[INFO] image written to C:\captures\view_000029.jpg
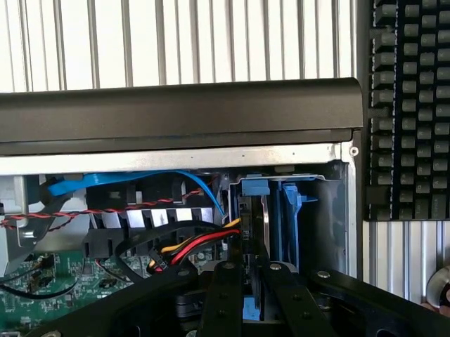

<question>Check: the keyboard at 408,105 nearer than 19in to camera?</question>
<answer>yes</answer>
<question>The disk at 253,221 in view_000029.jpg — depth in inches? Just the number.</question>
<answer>6.9</answer>
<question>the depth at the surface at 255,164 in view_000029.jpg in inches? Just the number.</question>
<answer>6.0</answer>
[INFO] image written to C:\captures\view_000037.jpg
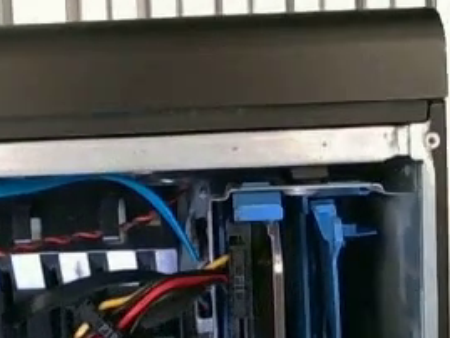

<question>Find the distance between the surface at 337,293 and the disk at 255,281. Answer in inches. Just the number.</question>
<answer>1.5</answer>
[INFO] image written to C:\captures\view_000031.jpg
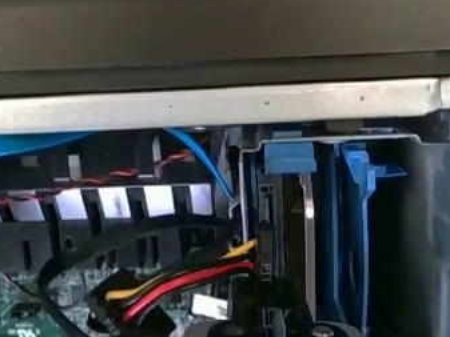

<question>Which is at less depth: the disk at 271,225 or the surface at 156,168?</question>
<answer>disk at 271,225</answer>
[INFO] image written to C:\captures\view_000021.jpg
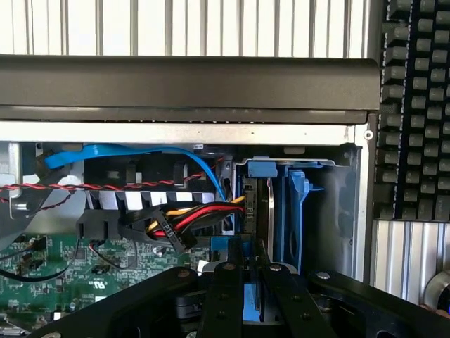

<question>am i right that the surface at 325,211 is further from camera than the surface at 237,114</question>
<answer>yes</answer>
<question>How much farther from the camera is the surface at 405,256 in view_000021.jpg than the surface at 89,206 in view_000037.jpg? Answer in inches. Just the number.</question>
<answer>2.3</answer>
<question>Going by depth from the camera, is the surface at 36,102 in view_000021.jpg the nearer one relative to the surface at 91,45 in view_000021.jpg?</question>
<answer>yes</answer>
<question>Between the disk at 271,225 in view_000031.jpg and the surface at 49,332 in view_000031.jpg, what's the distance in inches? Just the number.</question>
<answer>8.9</answer>
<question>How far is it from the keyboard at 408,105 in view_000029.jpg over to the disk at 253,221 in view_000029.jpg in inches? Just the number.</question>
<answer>9.1</answer>
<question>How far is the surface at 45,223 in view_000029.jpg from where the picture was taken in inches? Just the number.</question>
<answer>7.2</answer>
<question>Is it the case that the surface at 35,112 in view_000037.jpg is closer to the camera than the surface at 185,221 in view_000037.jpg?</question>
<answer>yes</answer>
